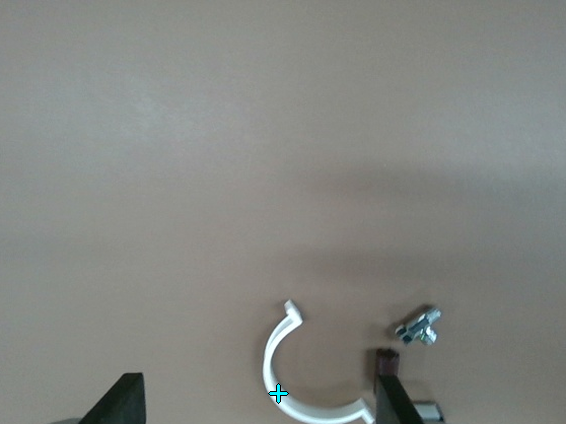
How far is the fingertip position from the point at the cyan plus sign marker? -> about 375 millimetres
